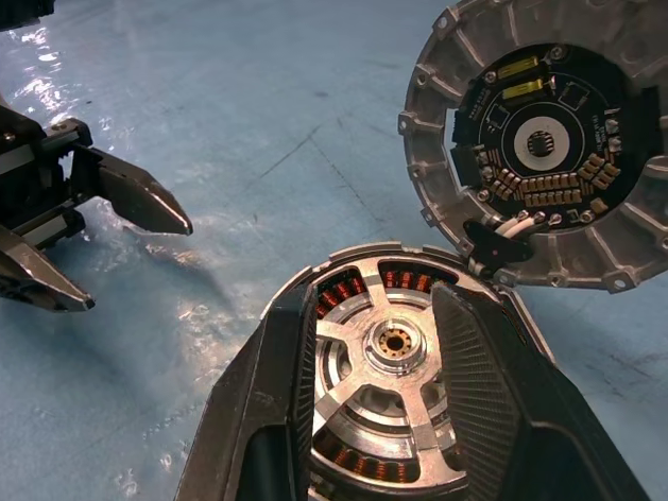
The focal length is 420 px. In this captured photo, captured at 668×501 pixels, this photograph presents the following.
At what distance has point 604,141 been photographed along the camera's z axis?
0.117 meters

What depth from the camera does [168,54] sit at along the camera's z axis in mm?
392

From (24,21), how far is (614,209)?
0.234m

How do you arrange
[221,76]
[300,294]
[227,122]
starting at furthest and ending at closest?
[221,76]
[227,122]
[300,294]

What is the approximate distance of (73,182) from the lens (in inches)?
7.90

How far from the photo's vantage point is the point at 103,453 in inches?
5.99

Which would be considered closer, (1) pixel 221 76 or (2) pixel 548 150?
(2) pixel 548 150

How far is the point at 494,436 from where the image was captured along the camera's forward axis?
0.067 m

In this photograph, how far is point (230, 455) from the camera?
0.055m

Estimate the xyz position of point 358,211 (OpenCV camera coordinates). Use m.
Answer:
(0.013, -0.021, 0.230)

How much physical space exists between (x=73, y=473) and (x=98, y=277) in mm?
95

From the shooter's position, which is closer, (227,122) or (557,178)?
(557,178)

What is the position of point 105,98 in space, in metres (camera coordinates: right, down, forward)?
(-0.189, -0.126, 0.343)

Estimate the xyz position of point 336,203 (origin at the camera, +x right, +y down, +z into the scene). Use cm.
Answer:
(0.1, -2.6, 23.5)

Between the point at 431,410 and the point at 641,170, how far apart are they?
0.090 meters

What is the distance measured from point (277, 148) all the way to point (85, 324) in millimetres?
153

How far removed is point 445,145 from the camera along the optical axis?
0.149 m

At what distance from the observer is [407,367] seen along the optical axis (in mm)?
137

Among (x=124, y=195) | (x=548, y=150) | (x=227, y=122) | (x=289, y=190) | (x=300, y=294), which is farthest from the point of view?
(x=227, y=122)

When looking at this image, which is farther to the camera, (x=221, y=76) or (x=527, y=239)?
(x=221, y=76)

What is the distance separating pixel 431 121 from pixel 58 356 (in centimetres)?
18.3

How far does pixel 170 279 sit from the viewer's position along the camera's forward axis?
207mm

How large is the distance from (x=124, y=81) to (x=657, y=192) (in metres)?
0.391
